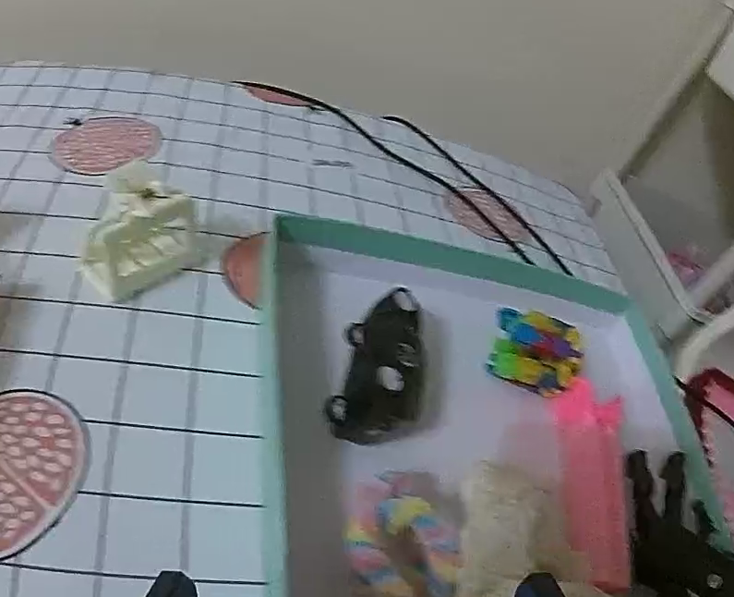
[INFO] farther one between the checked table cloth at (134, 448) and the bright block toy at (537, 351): The bright block toy
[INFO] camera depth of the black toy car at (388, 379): 21 centimetres
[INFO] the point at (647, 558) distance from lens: 22 centimetres
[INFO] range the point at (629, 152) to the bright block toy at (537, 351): 40 centimetres
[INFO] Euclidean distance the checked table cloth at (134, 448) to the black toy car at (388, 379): 10 centimetres
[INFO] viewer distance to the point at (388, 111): 52 centimetres
